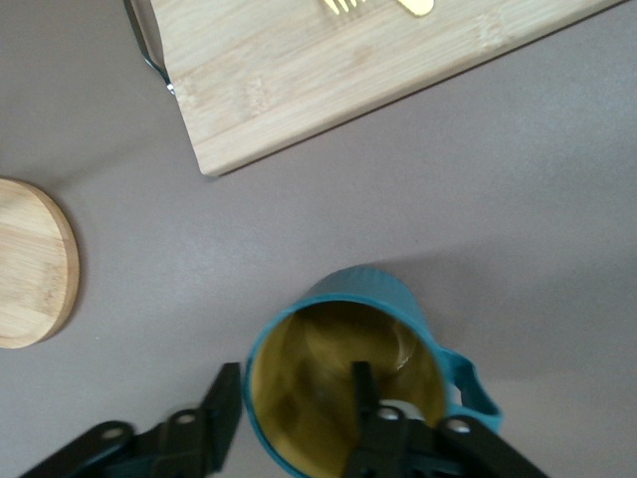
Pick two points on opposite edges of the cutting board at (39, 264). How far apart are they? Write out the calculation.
Real size ~ 12.3 cm
Edge pixels: (39, 190), (39, 340)
Size in the image = 340 - 190 = 150 px
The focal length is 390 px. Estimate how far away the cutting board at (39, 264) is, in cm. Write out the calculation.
Distance = focal length * real size / size in the image = 390 * 12.3 / 150 = 32.0 cm
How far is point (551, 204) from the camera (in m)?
0.211
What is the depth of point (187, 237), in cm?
27.8
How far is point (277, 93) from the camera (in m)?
0.239
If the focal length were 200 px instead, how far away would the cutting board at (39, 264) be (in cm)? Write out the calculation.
Distance = focal length * real size / size in the image = 200 * 12.3 / 150 = 16.4 cm
